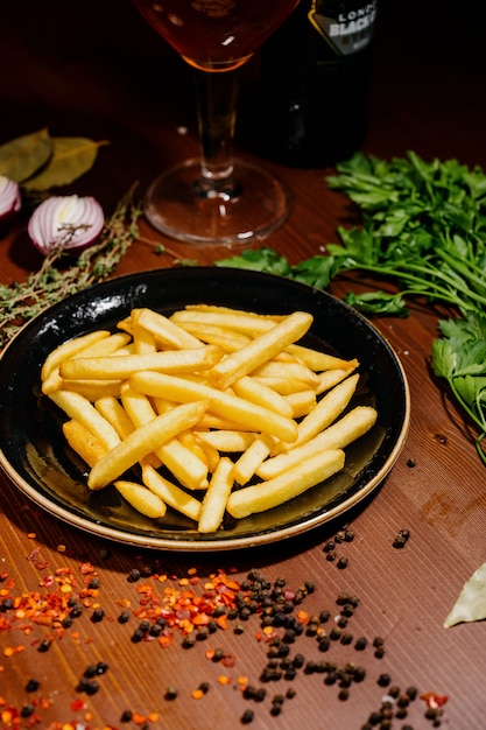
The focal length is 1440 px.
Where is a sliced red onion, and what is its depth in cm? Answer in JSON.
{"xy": [65, 223], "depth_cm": 80.5}
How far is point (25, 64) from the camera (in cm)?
101.3
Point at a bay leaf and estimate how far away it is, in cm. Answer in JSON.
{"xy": [65, 162], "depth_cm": 88.9}
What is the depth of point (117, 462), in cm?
65.8
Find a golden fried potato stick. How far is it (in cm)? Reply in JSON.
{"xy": [216, 402], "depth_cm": 67.5}
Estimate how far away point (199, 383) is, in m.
0.690
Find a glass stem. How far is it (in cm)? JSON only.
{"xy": [217, 132], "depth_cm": 84.4}
